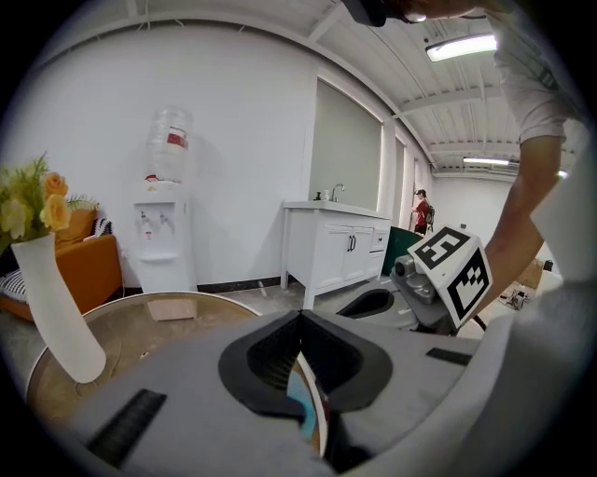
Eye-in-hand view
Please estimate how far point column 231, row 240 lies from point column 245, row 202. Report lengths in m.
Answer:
0.332 meters.
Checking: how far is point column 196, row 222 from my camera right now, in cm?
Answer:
92.4 centimeters.
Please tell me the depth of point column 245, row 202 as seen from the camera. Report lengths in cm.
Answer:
108.0 centimeters.
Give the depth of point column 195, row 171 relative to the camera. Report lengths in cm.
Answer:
84.8 centimeters.
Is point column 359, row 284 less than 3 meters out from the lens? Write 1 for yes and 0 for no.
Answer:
1
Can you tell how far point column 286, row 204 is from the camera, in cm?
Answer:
116.7 centimeters.
